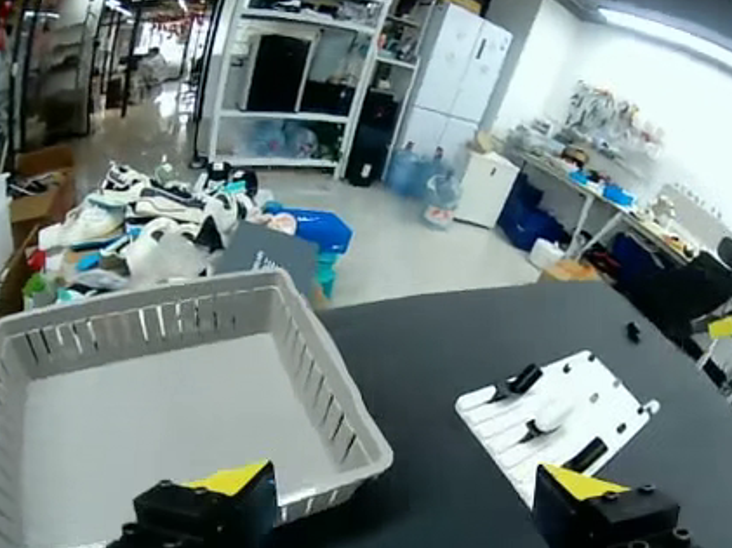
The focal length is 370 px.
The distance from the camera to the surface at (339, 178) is 334 cm.
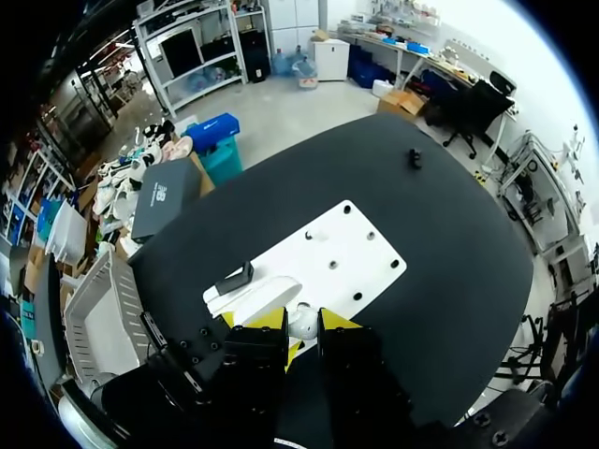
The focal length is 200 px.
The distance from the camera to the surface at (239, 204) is 36 cm.
